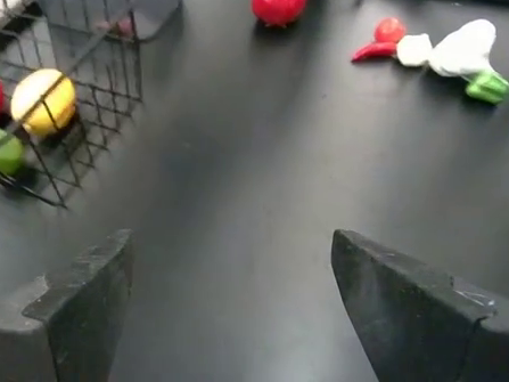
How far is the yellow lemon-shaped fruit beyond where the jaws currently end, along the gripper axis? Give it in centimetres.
26.7 cm
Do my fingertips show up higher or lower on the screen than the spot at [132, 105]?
lower
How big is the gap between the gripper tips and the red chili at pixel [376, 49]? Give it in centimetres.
42.1 cm
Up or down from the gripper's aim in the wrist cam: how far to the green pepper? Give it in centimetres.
1.4 cm up
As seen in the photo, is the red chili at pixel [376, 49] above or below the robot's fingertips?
above
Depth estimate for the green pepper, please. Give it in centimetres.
37.9 cm
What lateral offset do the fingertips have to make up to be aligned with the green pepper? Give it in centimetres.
28.6 cm to the right
